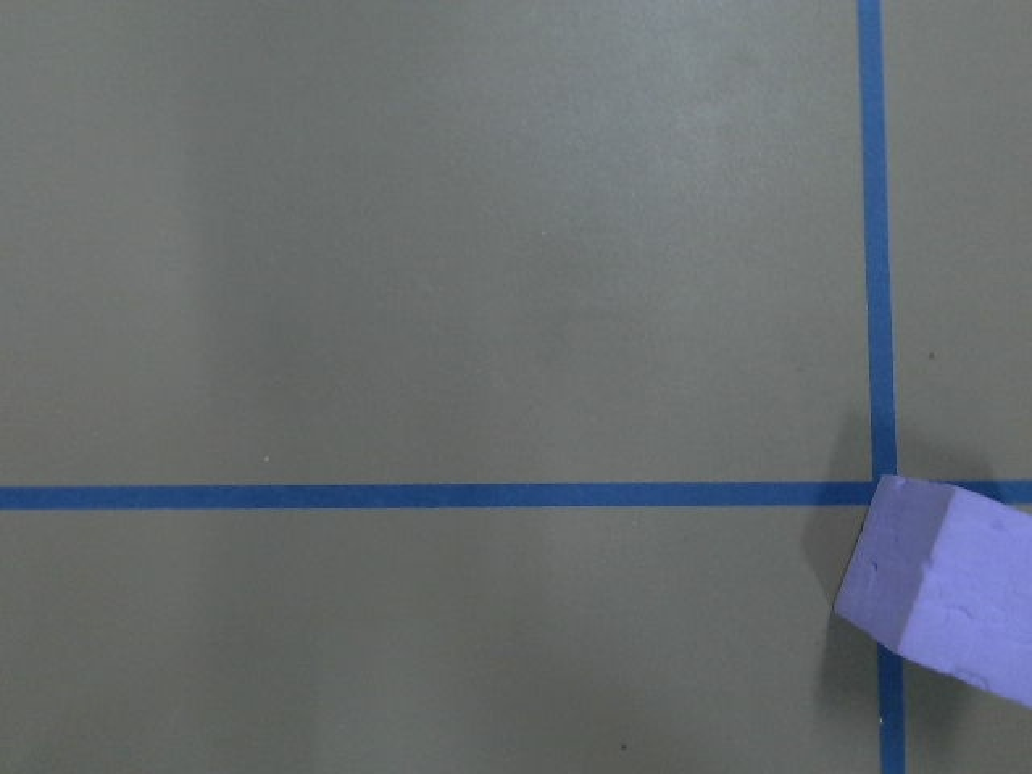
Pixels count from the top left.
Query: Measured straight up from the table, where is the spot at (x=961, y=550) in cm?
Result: 5.9 centimeters
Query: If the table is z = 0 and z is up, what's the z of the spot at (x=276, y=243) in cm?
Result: 0.0 centimeters
